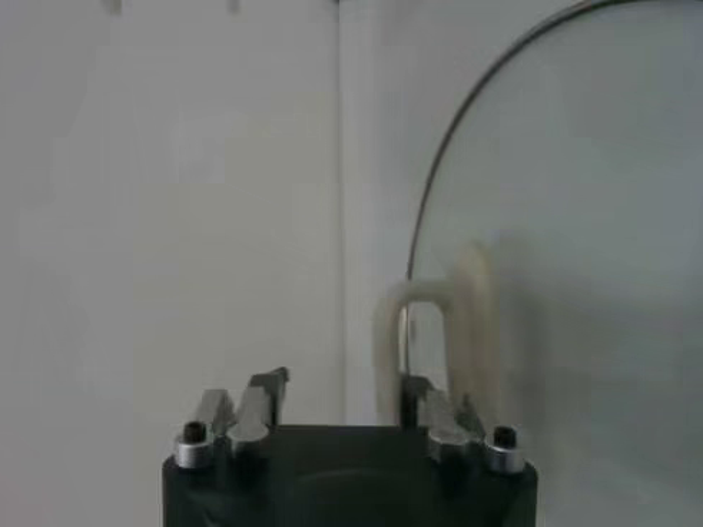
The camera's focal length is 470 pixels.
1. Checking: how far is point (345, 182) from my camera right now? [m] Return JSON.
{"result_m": 0.53}
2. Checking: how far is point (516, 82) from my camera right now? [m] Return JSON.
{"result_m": 0.22}
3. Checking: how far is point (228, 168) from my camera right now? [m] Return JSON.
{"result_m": 0.54}
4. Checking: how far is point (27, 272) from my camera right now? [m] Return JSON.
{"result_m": 0.50}
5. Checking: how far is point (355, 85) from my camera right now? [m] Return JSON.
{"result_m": 0.48}
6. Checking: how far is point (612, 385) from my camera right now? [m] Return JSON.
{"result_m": 0.18}
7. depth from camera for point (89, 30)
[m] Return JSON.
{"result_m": 0.52}
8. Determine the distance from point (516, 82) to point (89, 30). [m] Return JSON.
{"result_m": 0.51}
